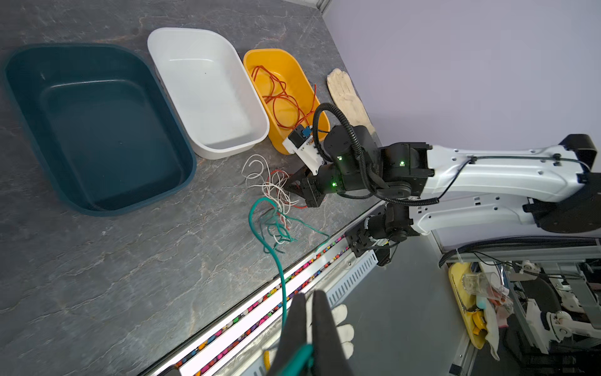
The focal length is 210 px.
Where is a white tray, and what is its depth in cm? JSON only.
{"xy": [207, 84], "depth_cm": 47.1}
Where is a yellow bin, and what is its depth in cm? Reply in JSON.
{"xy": [278, 61], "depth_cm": 55.6}
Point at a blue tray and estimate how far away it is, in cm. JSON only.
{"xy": [103, 127], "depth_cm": 34.7}
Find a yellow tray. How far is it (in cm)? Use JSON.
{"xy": [458, 269], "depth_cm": 77.6}
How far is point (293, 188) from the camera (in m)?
0.48
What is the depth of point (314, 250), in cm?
50.6
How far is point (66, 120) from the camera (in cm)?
32.4
